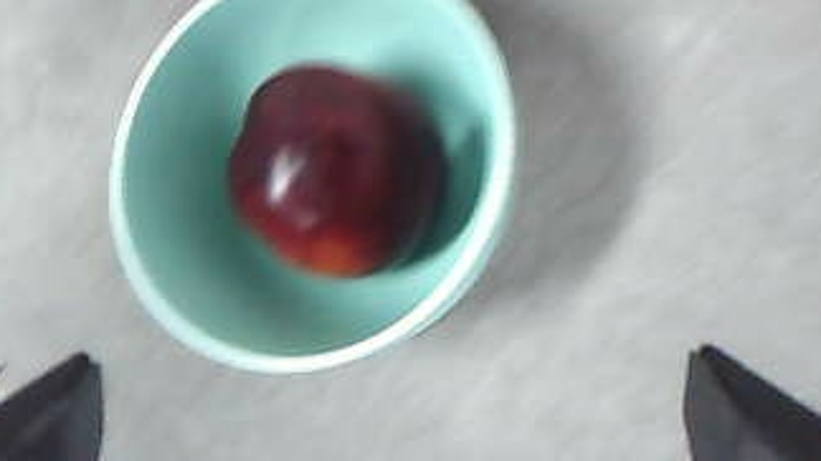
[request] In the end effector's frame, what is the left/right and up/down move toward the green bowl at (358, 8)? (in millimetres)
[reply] Move the gripper 11 mm left and 26 mm down.
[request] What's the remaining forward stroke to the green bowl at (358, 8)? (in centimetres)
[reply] Roughly 23.9 cm ahead of the tips.
